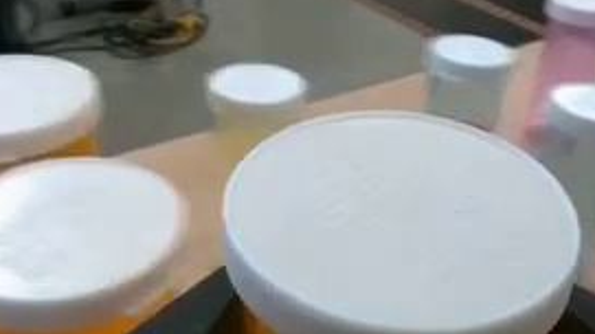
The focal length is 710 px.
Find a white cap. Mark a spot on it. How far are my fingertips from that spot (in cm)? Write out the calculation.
Where the fingertips would meet: pixel (386, 300), depth: about 11.0 cm
White cap: pixel (405, 236), depth: about 8.2 cm
Ahead = object depth - fingertip depth = 8.2 - 11.0 = -2.8 cm
Right of the fingertips: about 0.0 cm
Down from the fingertips: about -1.2 cm
Straight-line distance = sqrt(ahead^2 + right^2 + down^2) = sqrt((-2.8)^2 + 0.0^2 + (-1.2)^2) = 3.0 cm
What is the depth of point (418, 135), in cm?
9.7
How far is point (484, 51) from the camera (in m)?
0.234
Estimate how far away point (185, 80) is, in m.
2.603
